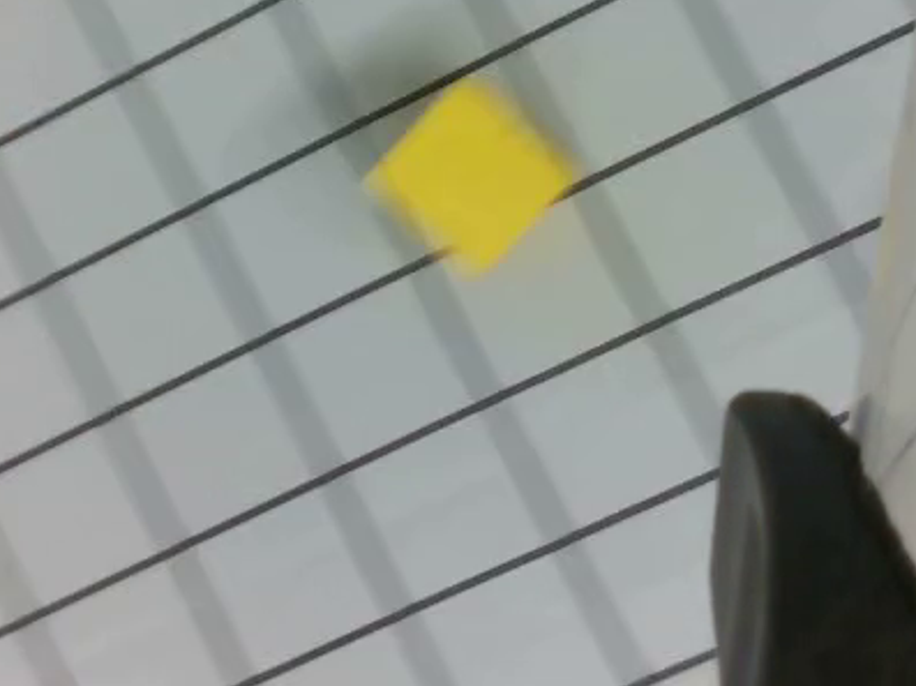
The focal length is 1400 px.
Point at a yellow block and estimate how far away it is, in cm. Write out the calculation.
Location: (474, 174)
Edge pixels: (415, 122), (527, 229)
Apparent size = sqrt((527 - 415)**2 + (229 - 122)**2) = 155 px
Actual size ~ 3.6 cm
Distance from the camera = focal length * actual size / apparent size = 1400 * 3.6 / 155 = 32.5 cm
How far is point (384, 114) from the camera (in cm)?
36.2
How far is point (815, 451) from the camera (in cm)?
10.0
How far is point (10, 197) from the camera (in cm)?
37.8
